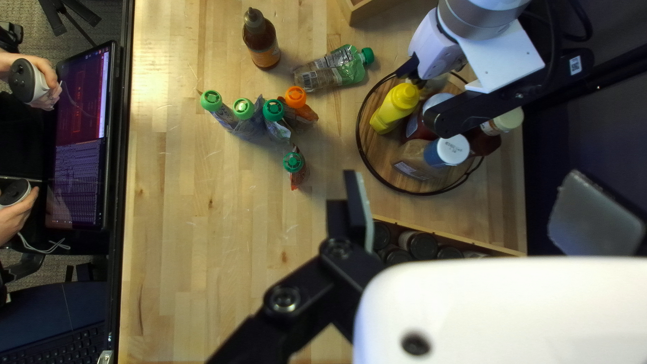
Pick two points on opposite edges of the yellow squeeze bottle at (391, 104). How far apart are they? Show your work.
Real span ≈ 4.2 cm
Edges: (384, 97), (404, 117)
Span in pixels = √((404 - 384)² + (117 - 97)²) = 28 px
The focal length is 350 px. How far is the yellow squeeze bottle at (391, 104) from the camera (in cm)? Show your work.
Distance from the camera = focal length × real span / span in pixels = 350 × 4.2 / 28 = 52.5 cm
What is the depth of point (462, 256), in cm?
59.1
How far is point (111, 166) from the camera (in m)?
0.673
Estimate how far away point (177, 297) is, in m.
0.661
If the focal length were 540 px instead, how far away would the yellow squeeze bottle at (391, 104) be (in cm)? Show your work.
Distance from the camera = focal length × real span / span in pixels = 540 × 4.2 / 28 = 81.0 cm
